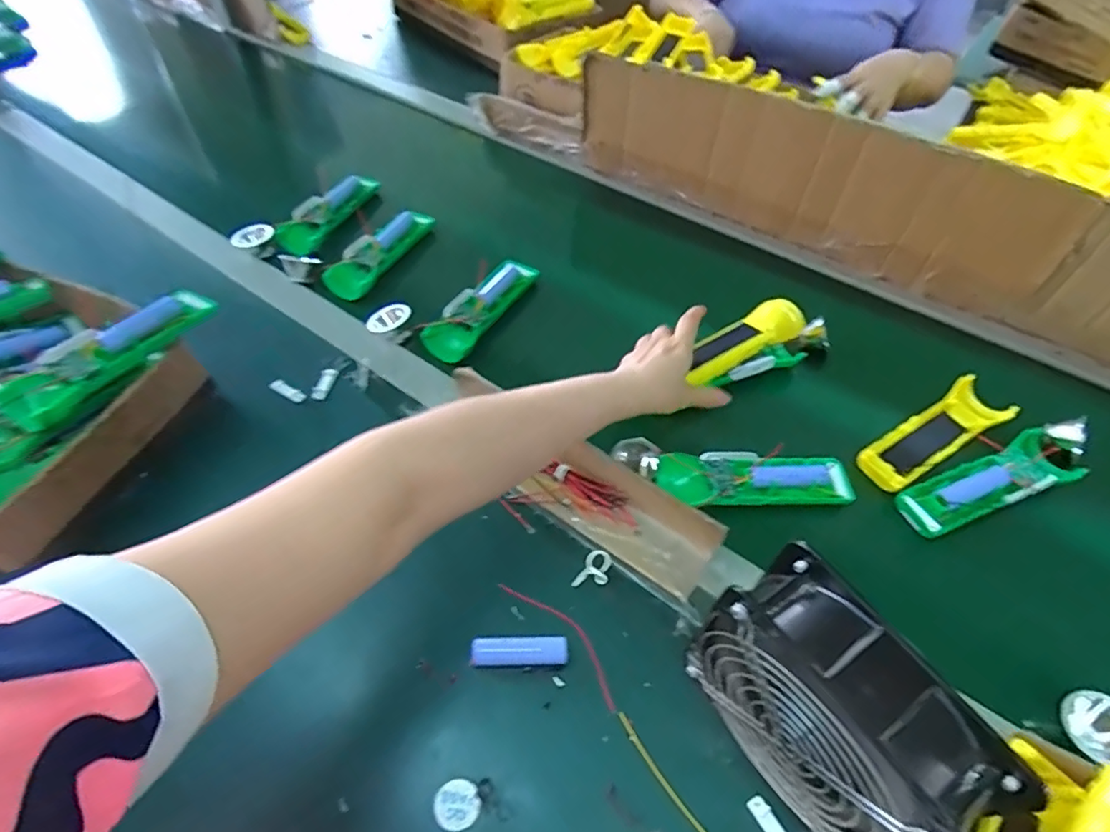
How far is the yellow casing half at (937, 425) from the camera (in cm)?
53.3
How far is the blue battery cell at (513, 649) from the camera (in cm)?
41.1
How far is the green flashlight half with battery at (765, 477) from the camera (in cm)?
49.5
